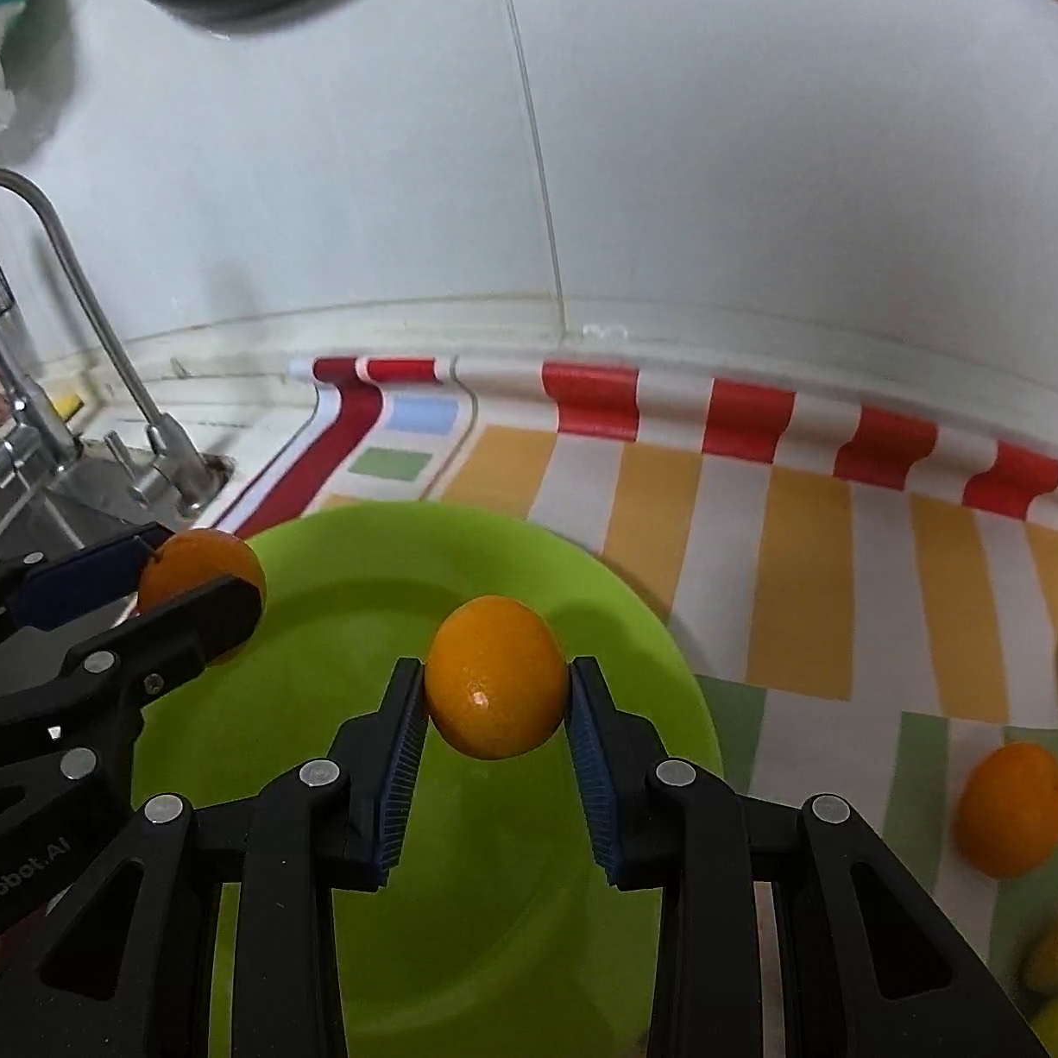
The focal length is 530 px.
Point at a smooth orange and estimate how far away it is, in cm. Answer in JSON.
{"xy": [494, 666], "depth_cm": 10.7}
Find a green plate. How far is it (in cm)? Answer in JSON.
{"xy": [494, 947], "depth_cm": 10.7}
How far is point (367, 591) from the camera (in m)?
0.196
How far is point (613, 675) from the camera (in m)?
0.149
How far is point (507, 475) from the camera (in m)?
0.241
